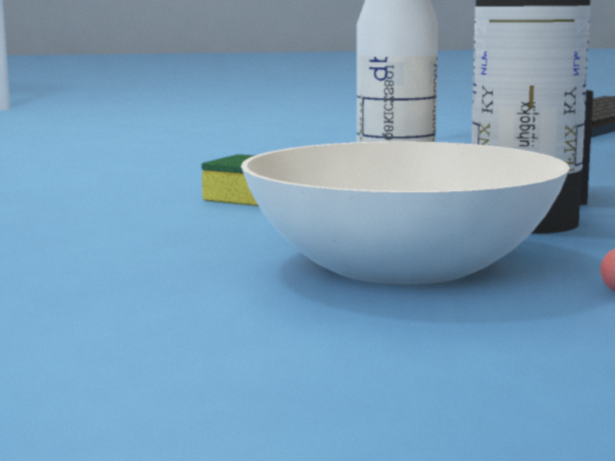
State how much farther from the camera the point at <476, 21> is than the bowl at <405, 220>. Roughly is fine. ~18 cm
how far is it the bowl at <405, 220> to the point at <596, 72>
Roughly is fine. ~186 cm
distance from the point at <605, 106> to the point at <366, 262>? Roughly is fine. ~91 cm
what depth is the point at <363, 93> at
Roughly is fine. ~75 cm
